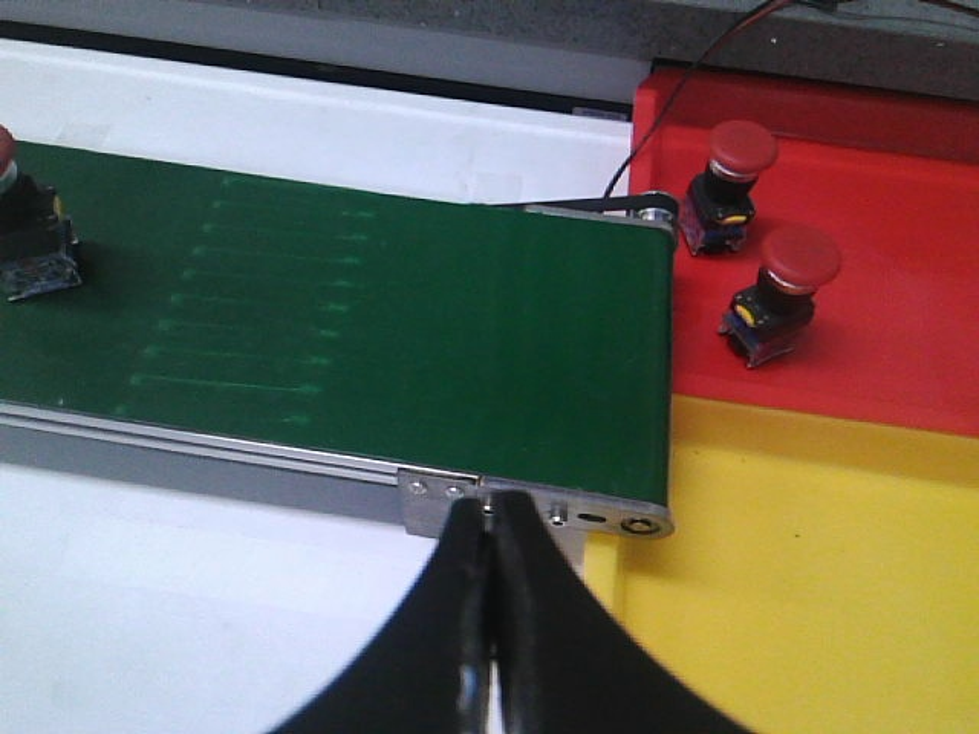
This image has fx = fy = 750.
Question: After flipping this image so left swaps with right, is the red button @ (742, 146) on the left or right?
Answer: Left.

Question: Suppose the yellow tray @ (811, 595) gets flicked horizontally so it leaves the picture as soon as possible. Does it go right or left?
Answer: Right.

Question: To keep a napkin apart from the yellow tray @ (811, 595), which side of the photo, left or right, should it be placed on?
Answer: Left.

